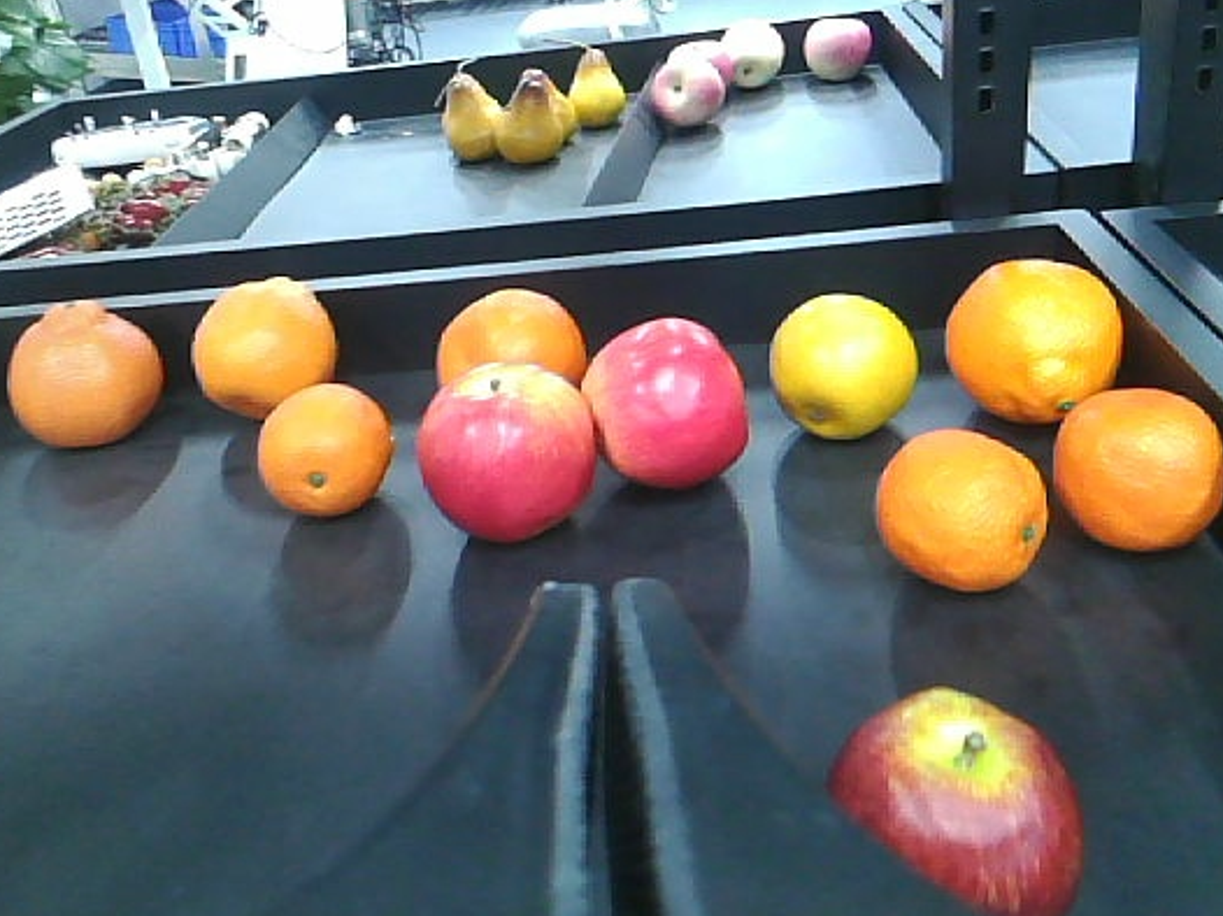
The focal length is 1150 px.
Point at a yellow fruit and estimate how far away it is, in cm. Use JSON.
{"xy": [845, 366], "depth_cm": 63.8}
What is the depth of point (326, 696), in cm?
53.5
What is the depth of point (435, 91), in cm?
159.7
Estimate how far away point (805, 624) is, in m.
0.536
